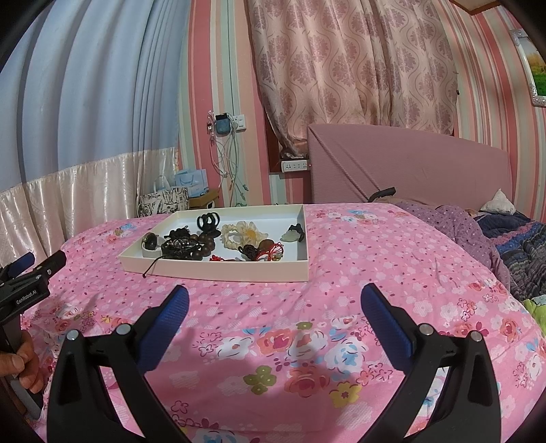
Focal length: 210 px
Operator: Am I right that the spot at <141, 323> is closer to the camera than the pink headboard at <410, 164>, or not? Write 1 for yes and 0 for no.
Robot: 1
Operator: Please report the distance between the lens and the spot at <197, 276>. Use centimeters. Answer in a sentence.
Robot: Along the camera's viewing axis, the spot at <197, 276> is 28.9 cm out.
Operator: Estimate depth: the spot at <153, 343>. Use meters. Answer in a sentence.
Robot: The spot at <153, 343> has a depth from the camera of 0.065 m.
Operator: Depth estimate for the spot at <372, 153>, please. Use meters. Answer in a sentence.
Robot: The spot at <372, 153> sits 1.015 m from the camera.
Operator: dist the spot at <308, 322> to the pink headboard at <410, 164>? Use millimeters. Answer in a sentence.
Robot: As the crow flies, the spot at <308, 322> to the pink headboard at <410, 164> is 1199 mm.
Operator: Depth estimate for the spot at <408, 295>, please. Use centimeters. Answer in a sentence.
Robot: The distance between the lens and the spot at <408, 295> is 20.8 cm.
